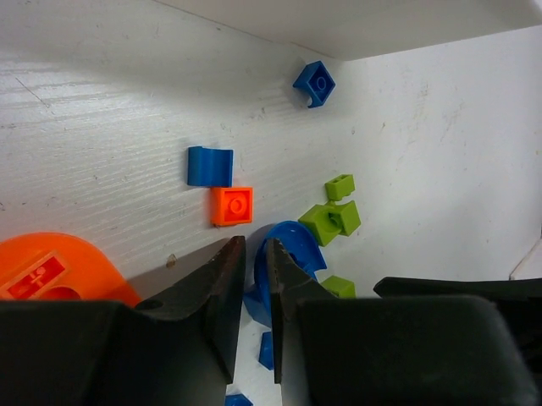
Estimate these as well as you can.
[request] Which piece, right or left, would the lime green lego at (340, 287) land in if the picture were sliced top to bottom at a point between the blue brick at (209, 165) and the lime green lego at (340, 287)?
[reply] right
[request] Supposing the image were spun a quarter turn four times, would the lime green lego at (340, 287) lie to the left or right of the blue brick at (209, 165)?
[reply] right
